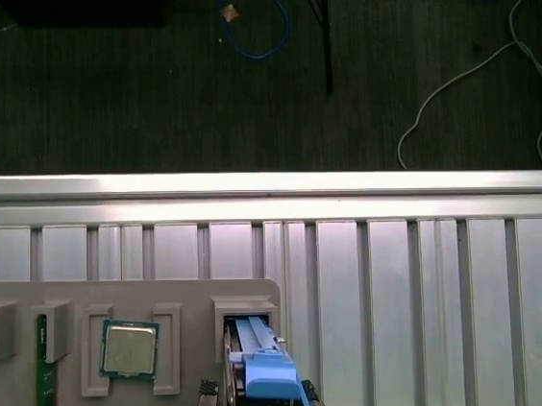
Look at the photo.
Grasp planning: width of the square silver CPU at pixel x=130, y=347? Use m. That'd be about 0.036 m.
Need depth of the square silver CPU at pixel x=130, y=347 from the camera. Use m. That's 0.246 m.
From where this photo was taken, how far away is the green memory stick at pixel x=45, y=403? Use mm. That's 237 mm.
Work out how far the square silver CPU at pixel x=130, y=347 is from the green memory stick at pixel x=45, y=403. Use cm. Best guess: 6.2 cm.
